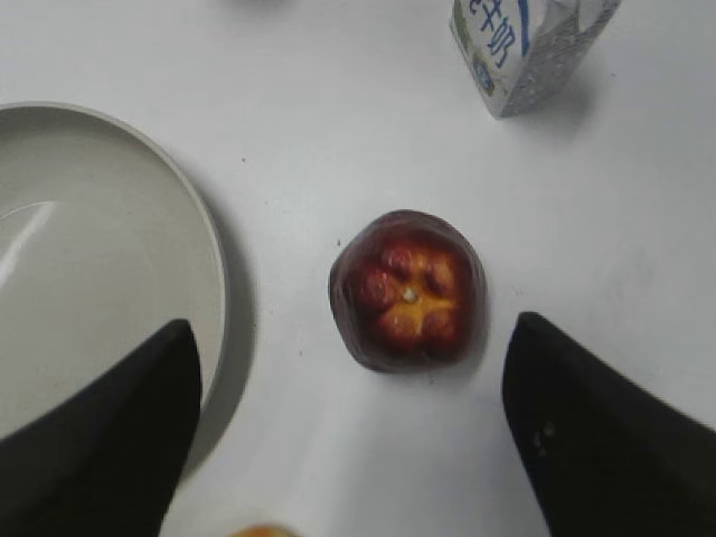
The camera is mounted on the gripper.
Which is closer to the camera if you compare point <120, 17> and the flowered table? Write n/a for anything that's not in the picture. n/a
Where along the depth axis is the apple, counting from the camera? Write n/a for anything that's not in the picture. Roughly 19.4 cm.
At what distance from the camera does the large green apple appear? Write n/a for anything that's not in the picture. n/a
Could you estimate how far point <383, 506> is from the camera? The depth is 25.4 cm.
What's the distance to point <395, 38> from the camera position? I'd say 29.3 cm.
